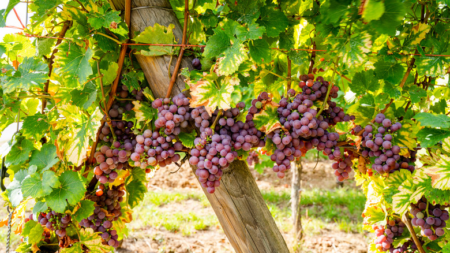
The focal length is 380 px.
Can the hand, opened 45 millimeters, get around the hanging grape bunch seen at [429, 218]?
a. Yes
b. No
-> b.
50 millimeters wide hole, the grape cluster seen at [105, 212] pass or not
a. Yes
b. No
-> b.
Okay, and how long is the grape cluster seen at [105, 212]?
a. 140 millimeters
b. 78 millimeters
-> a.
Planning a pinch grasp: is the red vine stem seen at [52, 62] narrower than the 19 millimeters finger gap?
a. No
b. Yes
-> b.
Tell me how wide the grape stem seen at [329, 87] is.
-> 6 millimeters
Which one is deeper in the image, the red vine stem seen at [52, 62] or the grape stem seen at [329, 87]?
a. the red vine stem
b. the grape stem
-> a.
